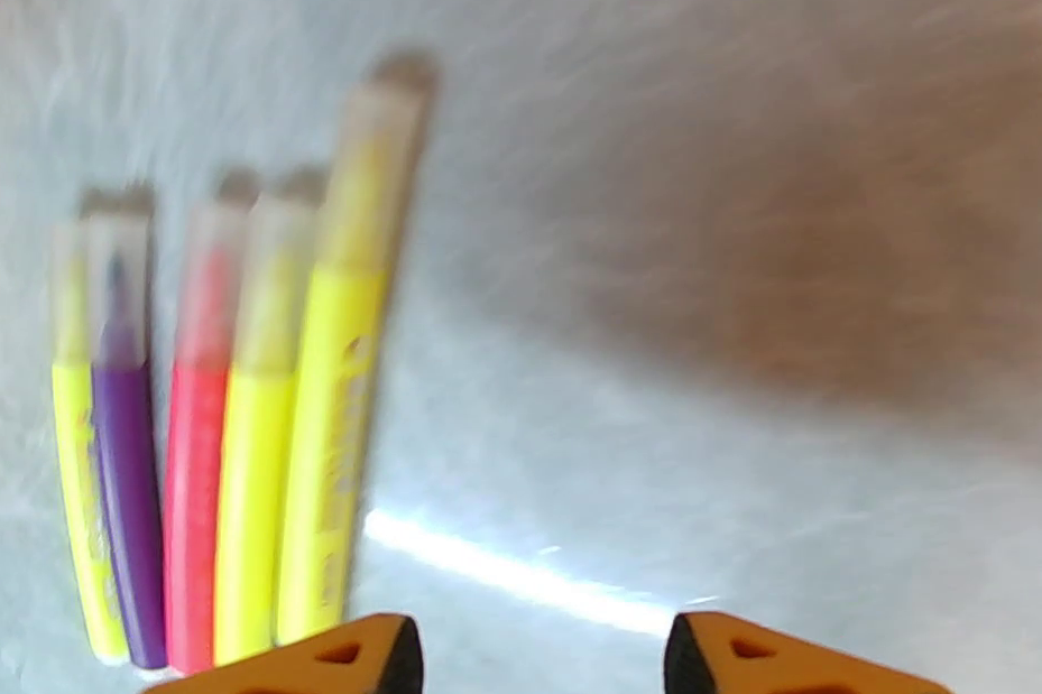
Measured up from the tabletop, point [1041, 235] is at 0.0 centimetres.
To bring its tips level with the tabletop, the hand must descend 5.9 centimetres.
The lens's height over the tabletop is 14.3 centimetres.
